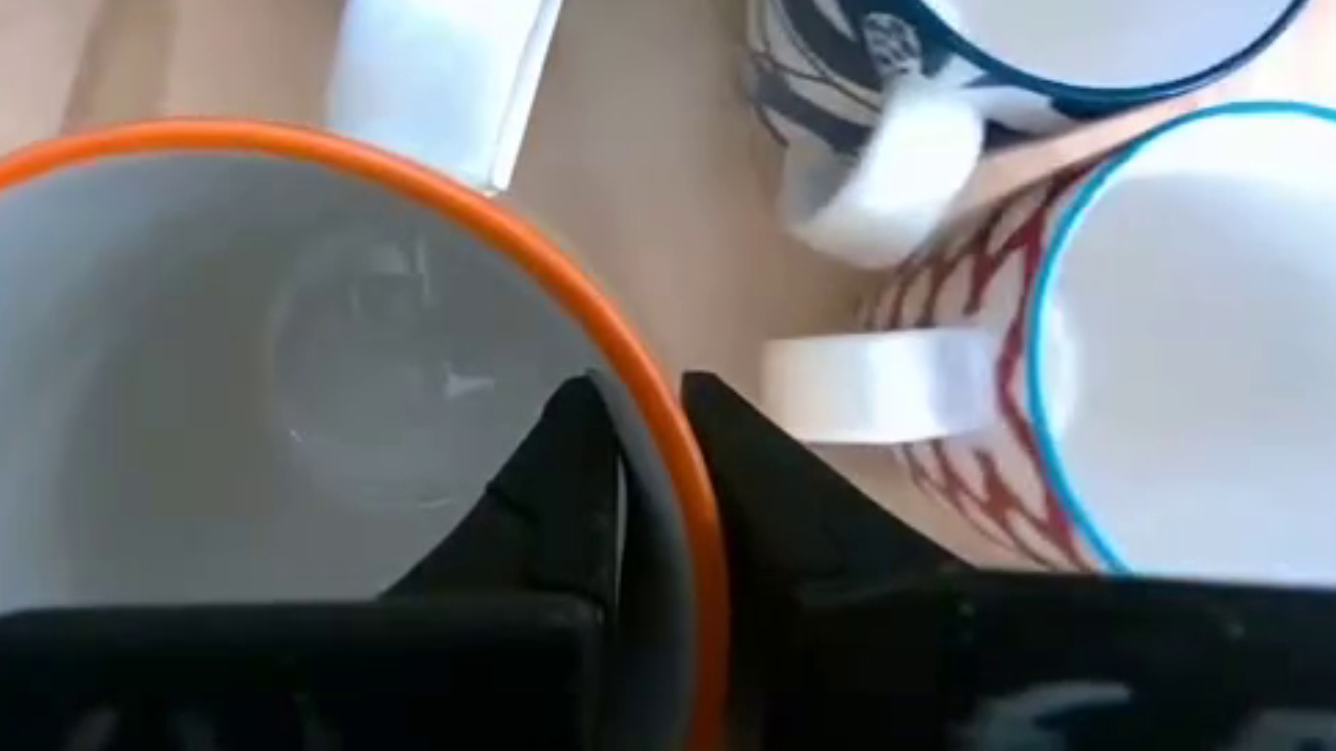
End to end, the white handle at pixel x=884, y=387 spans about 37 mm.
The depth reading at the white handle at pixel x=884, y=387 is 143 mm.
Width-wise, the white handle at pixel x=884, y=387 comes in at 18 mm.
